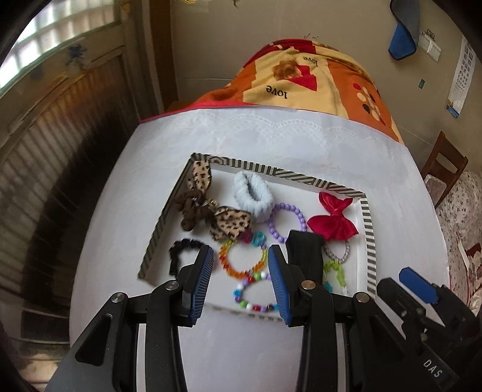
Question: Please tell me the depth of the fluffy white scrunchie @ (253, 203) as seen from the camera.
Answer: approx. 25.1 cm

Question: Would a ruler show the fluffy white scrunchie @ (253, 203) as wider than 2.8 cm? (yes/no)
Answer: yes

Question: What's the end-to-end length of the fluffy white scrunchie @ (253, 203)?
Answer: approx. 8.5 cm

Question: In the actual world, the black scrunchie @ (193, 244) is how far from the fluffy white scrunchie @ (253, 203)?
Answer: approx. 10.2 cm

